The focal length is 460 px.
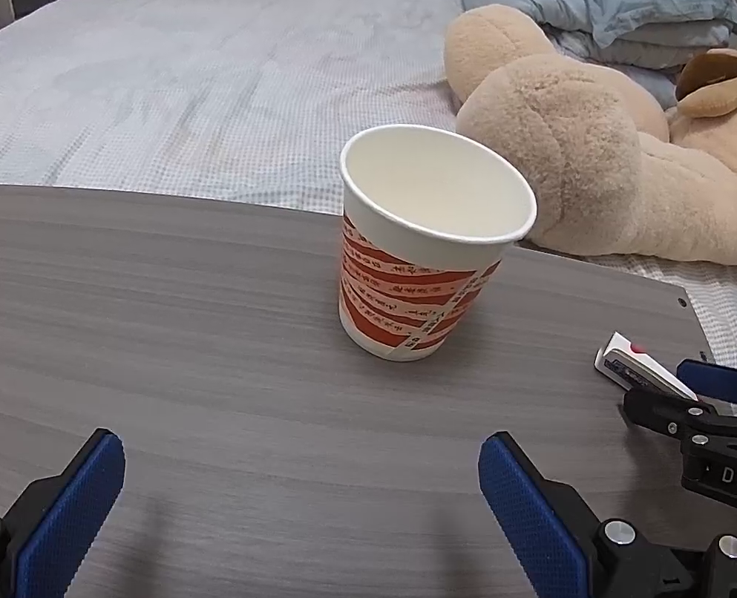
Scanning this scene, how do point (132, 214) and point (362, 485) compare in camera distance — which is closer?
point (362, 485)

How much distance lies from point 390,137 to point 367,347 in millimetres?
87

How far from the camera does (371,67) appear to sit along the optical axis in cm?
68.4

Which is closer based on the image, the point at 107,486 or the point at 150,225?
the point at 107,486

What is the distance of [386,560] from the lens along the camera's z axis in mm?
141

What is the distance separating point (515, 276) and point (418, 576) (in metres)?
0.17

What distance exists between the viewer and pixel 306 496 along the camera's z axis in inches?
5.93

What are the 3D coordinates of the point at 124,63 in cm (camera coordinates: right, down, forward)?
(-37.2, -38.1, 57.5)

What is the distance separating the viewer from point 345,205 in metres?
0.15

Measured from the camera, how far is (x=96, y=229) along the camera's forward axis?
213mm

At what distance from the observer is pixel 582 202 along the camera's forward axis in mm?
341

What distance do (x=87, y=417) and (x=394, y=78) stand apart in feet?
2.20

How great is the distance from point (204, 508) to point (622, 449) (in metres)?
0.19

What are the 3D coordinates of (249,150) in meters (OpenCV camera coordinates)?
(-0.123, -0.158, 0.451)

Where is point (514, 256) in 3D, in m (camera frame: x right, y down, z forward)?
(0.087, -0.025, 0.261)

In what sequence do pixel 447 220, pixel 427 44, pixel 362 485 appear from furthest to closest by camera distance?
pixel 427 44, pixel 447 220, pixel 362 485

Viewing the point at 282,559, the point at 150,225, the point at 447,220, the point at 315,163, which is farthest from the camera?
the point at 315,163

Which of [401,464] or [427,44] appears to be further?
[427,44]

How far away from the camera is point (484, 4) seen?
3.172 ft

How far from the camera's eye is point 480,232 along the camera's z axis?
178 mm

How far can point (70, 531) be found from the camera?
69 millimetres

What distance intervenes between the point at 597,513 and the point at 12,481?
0.24 metres

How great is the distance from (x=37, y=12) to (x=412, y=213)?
4.167 ft
